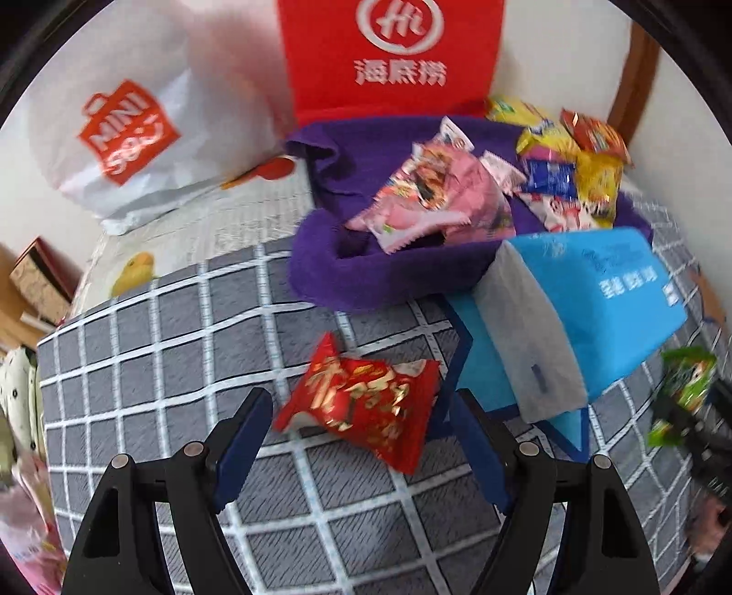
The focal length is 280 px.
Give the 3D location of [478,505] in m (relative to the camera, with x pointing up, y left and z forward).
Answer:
(-0.093, -0.058, 0.108)

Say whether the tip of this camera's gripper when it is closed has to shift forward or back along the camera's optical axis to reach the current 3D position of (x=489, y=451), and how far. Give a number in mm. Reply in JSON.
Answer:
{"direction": "back", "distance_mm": 58}

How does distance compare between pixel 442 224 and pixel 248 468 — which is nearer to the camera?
pixel 248 468

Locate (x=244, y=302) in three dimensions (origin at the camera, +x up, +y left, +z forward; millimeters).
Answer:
(10, 72, 163)

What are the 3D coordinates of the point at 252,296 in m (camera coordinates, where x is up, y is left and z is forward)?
(0.013, 0.067, 0.164)

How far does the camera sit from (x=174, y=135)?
16.5 cm

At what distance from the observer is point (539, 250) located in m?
0.112

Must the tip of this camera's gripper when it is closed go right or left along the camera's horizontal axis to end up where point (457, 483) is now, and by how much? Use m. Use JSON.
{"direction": "right", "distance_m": 0.048}

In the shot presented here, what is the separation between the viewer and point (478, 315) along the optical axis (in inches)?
6.29

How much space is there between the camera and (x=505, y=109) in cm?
26.1

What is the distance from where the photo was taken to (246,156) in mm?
238

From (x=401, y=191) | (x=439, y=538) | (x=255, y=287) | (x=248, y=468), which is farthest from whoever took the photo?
(x=401, y=191)

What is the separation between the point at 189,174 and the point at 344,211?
0.548 ft

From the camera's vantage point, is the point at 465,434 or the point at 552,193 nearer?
the point at 465,434

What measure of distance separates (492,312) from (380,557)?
142mm

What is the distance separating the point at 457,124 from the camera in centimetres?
25.1

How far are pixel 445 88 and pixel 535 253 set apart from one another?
244mm

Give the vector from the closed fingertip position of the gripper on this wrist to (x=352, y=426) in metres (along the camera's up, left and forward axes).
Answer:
(-0.011, 0.003, -0.018)

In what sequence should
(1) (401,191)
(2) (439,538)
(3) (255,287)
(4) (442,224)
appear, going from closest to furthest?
(2) (439,538) → (4) (442,224) → (3) (255,287) → (1) (401,191)

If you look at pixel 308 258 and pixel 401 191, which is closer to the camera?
pixel 308 258

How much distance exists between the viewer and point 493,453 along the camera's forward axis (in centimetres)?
7.0

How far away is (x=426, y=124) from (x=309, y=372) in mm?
281

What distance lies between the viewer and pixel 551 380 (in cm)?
10.3

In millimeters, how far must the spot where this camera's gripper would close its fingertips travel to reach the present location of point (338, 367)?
16

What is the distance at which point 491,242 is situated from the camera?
139mm

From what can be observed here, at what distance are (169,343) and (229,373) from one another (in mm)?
53

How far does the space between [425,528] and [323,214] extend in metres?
0.176
